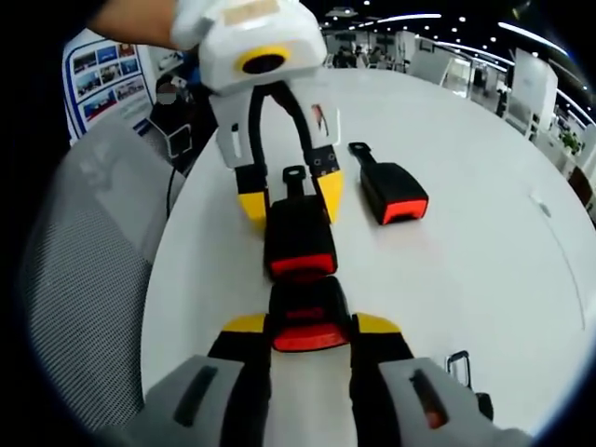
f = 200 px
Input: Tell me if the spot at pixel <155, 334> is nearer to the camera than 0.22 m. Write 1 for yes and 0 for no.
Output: 1
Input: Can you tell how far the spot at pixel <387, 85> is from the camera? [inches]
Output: ~24.2 in.
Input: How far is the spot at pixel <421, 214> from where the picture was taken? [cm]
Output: ~16.2 cm.
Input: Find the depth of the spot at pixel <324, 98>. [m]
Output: ~0.126 m.
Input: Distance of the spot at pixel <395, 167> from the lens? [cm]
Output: ~18.5 cm.
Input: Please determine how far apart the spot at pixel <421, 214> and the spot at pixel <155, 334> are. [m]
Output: ~0.278 m.
